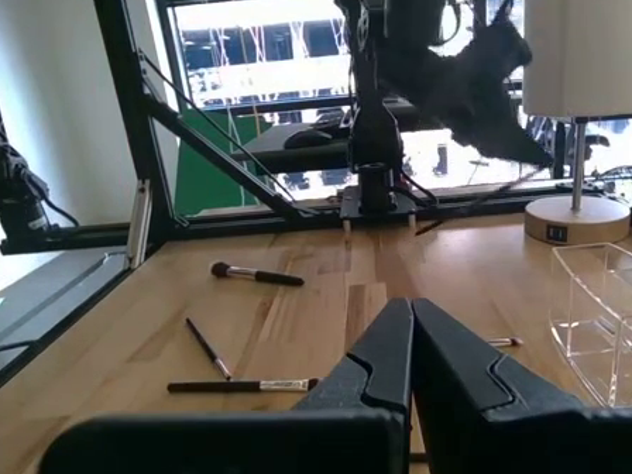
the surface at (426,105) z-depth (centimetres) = 41.4
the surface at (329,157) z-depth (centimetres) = 118.2
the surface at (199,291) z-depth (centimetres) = 59.2
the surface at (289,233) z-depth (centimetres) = 76.2
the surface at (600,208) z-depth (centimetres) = 60.6
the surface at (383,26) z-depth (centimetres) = 46.6
